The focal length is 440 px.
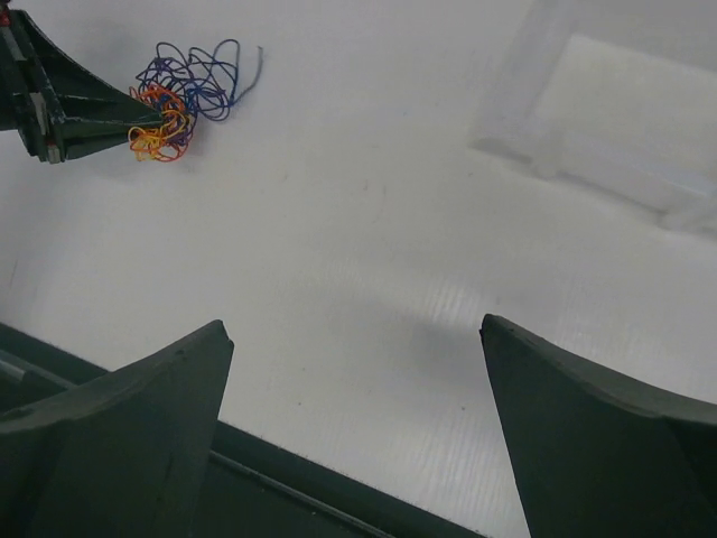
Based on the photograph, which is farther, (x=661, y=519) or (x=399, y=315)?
(x=399, y=315)

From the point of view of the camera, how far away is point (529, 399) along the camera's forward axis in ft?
0.361

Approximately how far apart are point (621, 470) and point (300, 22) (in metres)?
0.434

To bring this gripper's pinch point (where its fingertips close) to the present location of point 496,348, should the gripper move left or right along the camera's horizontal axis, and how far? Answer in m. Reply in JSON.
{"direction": "right", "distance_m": 0.044}

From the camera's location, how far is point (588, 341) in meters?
0.307

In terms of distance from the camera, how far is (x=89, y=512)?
7.2 centimetres

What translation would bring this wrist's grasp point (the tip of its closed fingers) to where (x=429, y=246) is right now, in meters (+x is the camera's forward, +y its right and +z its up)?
(0.198, 0.057, 0.041)

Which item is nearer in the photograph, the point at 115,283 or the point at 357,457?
the point at 357,457

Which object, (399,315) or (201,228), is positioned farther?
(201,228)

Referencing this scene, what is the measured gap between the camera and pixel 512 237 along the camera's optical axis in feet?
1.078

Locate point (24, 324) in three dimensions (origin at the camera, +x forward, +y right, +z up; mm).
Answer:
(477, -370, -54)

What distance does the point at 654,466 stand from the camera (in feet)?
0.209

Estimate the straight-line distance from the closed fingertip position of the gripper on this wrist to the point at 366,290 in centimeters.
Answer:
21.1

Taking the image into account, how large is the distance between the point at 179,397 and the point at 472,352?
0.853 feet

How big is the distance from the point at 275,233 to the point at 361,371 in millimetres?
143

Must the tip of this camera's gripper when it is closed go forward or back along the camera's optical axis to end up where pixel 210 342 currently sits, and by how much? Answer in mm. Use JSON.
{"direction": "back", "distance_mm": 21}

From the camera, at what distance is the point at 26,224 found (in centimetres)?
48.9

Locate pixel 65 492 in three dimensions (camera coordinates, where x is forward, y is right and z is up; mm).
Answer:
(66, -45, -33)

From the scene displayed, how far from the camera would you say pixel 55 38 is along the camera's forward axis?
0.502m

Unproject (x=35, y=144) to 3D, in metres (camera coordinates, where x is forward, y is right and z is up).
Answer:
(0.349, -0.262, 0.106)

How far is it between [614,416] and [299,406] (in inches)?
12.70

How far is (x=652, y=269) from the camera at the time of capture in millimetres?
298

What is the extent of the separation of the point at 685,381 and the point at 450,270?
17.1 cm

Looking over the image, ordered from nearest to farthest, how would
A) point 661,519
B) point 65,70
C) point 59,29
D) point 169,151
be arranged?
point 661,519 < point 65,70 < point 169,151 < point 59,29

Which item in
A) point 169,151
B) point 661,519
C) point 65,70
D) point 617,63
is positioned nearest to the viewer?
point 661,519

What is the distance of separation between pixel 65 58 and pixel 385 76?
260mm

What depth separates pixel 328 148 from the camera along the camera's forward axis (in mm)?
381
